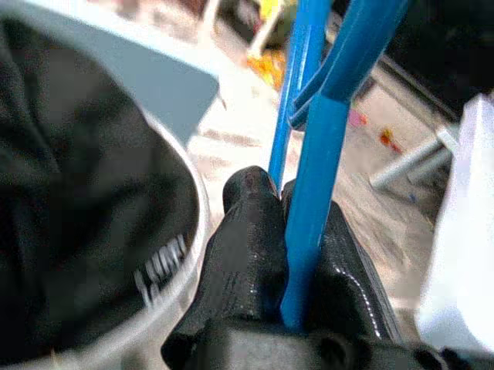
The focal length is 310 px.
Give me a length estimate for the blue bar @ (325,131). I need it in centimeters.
4.6 cm

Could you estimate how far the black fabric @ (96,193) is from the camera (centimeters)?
22.1 cm

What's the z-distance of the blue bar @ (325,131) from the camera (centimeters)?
6.2 cm

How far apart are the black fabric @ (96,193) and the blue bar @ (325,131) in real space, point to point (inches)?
7.9 in

